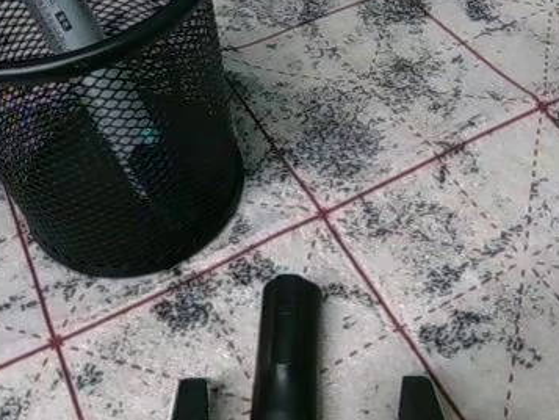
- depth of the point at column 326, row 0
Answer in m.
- Looks like 0.297 m.
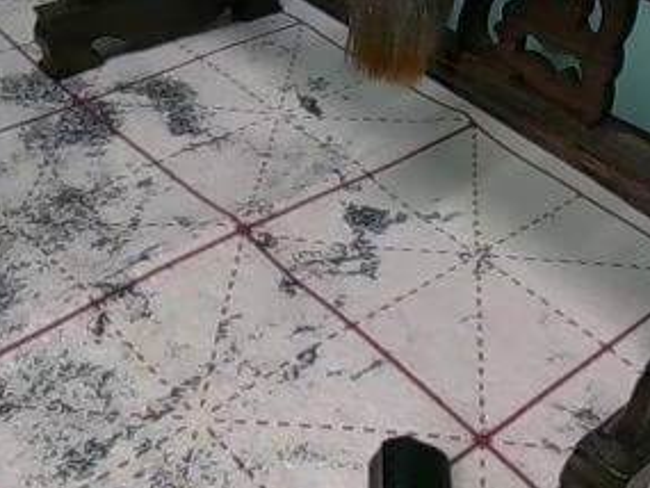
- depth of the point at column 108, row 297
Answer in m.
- Looks like 0.261 m.
